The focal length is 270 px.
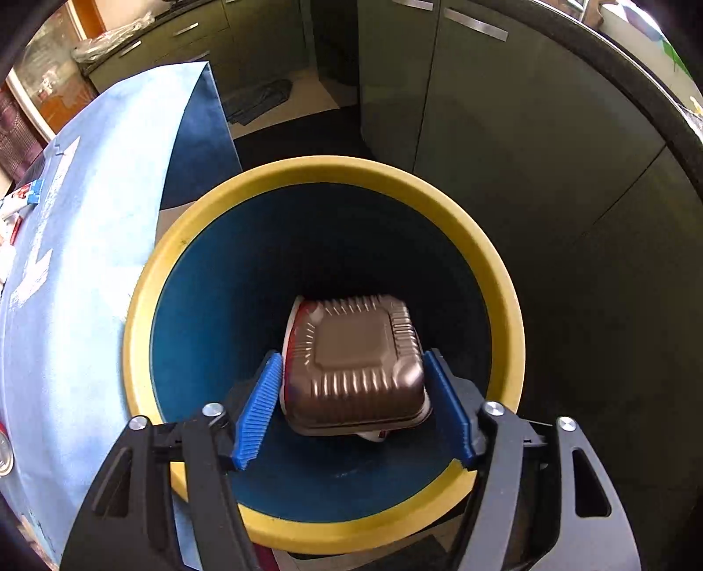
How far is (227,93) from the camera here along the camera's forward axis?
4.046 ft

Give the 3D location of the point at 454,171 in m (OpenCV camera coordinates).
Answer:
(0.213, -0.240, 0.483)

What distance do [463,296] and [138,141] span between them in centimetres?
29.9

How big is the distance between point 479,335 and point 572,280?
27.4 cm

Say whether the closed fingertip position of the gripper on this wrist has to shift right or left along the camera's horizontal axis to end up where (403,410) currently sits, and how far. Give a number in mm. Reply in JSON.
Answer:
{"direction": "right", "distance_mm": 23}

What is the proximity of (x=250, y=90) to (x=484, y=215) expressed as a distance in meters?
1.658

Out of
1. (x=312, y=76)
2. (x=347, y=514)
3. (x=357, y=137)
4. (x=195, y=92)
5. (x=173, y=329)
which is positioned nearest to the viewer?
(x=347, y=514)

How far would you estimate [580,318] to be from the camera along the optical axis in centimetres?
27.5

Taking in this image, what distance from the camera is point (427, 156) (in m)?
0.560

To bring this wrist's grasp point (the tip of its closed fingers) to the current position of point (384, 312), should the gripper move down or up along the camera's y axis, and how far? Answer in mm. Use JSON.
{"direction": "up", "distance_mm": 25}

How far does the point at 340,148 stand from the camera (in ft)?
3.276

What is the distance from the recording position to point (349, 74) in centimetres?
76.6

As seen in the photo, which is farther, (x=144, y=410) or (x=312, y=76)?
(x=312, y=76)

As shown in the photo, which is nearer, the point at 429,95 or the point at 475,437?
the point at 475,437

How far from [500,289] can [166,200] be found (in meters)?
0.537

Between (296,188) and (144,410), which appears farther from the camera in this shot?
(296,188)

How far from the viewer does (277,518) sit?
0.333 ft

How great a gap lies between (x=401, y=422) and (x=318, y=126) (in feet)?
4.150

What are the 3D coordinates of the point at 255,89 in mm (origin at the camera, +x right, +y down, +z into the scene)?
(-592, -1271, 1290)

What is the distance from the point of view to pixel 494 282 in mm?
129

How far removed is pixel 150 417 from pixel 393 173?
208 mm

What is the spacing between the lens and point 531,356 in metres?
0.415

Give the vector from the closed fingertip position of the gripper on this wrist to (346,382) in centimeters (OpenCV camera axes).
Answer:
(-0.2, 0.3, -1.6)

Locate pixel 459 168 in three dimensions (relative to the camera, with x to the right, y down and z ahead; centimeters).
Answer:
(21.5, -23.6, 45.8)

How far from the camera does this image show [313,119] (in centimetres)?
110.1

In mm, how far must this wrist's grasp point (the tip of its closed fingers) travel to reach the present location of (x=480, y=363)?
71

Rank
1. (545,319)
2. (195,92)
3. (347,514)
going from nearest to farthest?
(347,514)
(195,92)
(545,319)
